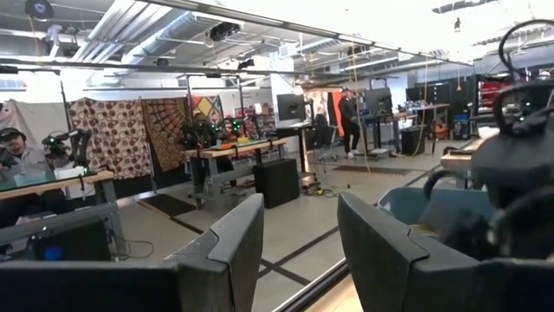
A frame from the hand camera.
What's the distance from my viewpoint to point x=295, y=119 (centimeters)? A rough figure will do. Relative to the camera, point x=295, y=119 sits at a depth of 452 cm.
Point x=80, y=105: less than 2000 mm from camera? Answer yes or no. no
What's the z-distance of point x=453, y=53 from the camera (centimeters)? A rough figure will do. Point x=453, y=53 appears at a camera distance of 486 cm.
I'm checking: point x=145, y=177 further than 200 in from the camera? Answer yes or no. no
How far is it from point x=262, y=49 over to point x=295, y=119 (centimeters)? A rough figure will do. The estimated distance from point x=295, y=119 to point x=262, y=49 is 198 cm.
